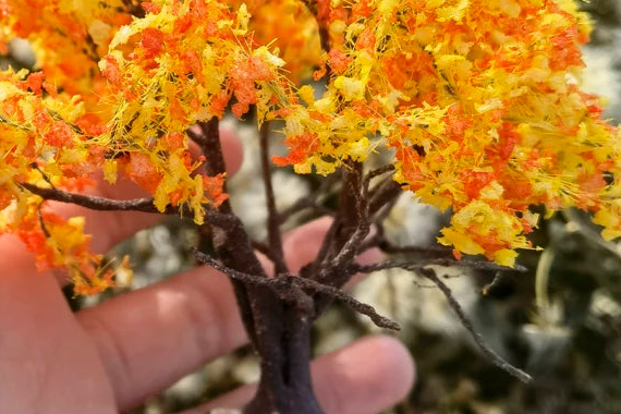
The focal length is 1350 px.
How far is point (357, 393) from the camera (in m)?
0.317
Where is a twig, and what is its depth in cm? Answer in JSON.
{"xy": [301, 284], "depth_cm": 23.9}
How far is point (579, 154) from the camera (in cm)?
22.8
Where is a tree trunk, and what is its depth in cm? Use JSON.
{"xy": [280, 413], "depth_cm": 26.6}
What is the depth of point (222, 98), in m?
0.215
